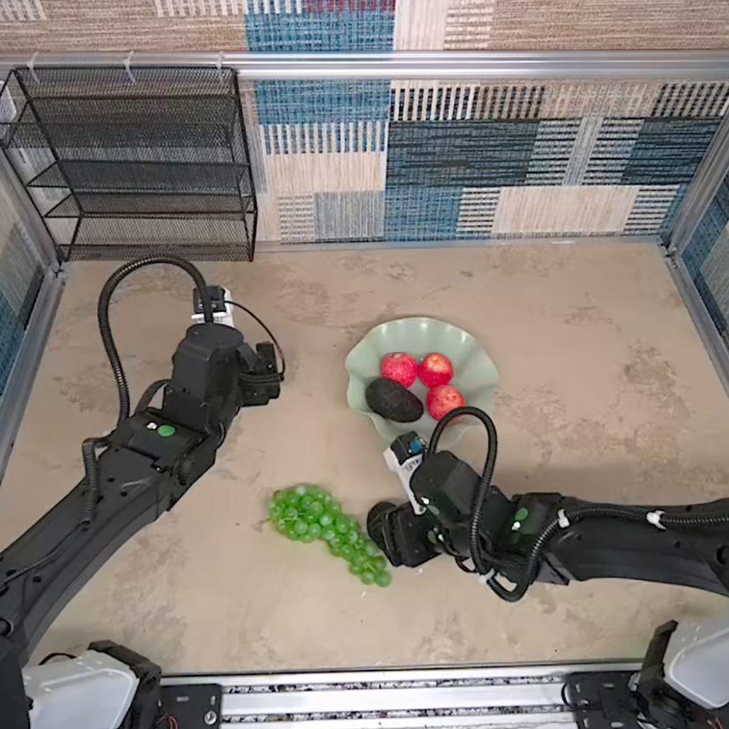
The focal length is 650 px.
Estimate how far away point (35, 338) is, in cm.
116.0
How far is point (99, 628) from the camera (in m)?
0.827
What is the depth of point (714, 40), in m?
0.973
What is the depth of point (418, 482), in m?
0.691
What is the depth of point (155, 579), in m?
0.856
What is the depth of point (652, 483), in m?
0.932
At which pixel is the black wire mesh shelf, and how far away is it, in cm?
(118, 164), 112.1 cm
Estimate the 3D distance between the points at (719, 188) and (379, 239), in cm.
60.6
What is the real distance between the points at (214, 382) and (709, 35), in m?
0.883
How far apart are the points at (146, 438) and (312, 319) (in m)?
0.559
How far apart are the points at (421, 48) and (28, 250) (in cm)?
78.7
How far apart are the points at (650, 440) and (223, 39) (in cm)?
86.7
